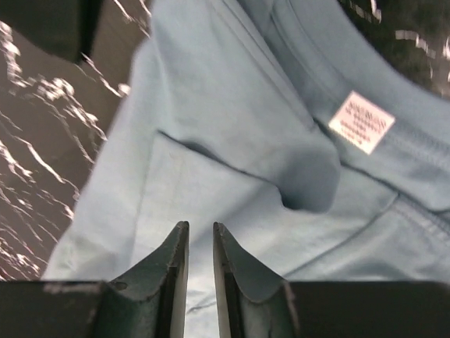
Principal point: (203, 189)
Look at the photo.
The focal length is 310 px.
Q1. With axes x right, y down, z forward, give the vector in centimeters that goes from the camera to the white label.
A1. (7.7, -3.3, 15.0)

